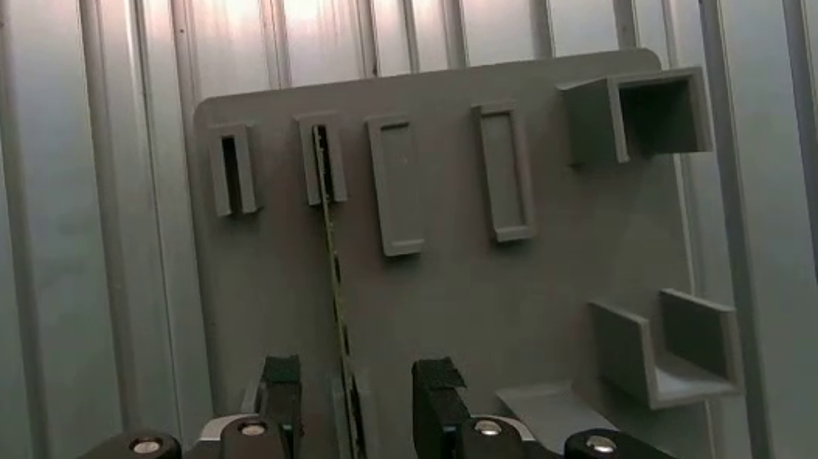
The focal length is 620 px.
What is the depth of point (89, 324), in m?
0.266
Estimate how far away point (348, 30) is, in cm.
27.4
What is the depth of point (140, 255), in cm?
26.8
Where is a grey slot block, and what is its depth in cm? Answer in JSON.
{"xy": [660, 117], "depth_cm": 25.2}
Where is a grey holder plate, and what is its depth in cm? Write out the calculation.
Position in the image: (478, 244)
Edge pixels: (205, 317), (684, 259)
Apparent span = √((684 − 205)² + (317 − 259)²) = 482 px
True span ≈ 21.2 cm
Depth = focal length × true span ÷ apparent span = 620 × 21.2 ÷ 482 = 27.3 cm
